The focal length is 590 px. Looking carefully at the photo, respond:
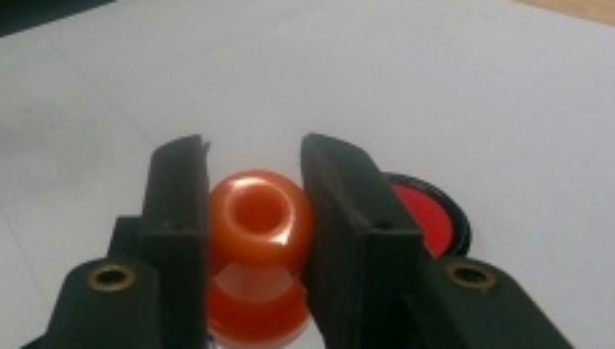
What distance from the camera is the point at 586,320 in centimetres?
23.0

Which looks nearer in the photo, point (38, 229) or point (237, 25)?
point (38, 229)

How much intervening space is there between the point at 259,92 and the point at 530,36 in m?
0.19

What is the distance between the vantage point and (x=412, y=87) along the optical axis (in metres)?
0.37

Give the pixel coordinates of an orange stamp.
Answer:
(256,259)

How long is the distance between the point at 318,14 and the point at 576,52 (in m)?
0.18

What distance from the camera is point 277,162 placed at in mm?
314

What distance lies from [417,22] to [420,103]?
115 mm

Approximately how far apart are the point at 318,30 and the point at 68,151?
0.21m

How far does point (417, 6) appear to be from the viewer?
0.47 metres

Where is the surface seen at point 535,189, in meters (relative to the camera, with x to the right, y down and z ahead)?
(0.102, 0.006, 0.290)

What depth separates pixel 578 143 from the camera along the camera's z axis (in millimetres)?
318

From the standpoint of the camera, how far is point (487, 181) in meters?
0.30

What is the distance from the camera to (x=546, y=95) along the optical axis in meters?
0.35

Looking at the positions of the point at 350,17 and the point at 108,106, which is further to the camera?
the point at 350,17

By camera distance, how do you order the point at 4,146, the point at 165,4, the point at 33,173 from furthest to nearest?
the point at 165,4, the point at 4,146, the point at 33,173

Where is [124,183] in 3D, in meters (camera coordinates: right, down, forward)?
(-0.098, 0.005, 0.304)

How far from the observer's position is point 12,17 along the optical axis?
24.55 inches
